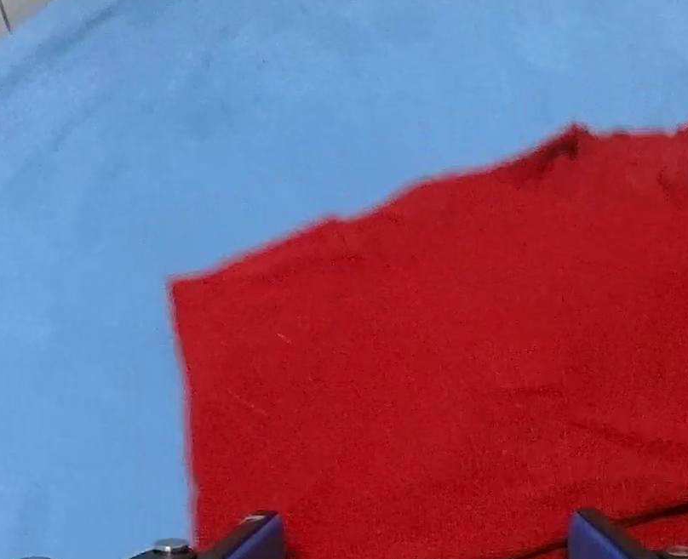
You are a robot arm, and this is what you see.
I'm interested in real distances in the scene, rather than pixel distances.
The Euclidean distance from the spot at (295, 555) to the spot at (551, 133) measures 10.8 in.
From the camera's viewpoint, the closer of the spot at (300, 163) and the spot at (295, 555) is the spot at (295, 555).
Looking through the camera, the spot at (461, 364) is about 8.2 in away.
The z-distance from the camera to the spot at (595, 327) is 8.3 in.
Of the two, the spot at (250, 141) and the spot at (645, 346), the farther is the spot at (250, 141).
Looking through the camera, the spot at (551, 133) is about 13.5 in away.
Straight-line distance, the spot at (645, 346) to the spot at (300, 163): 8.4 in.
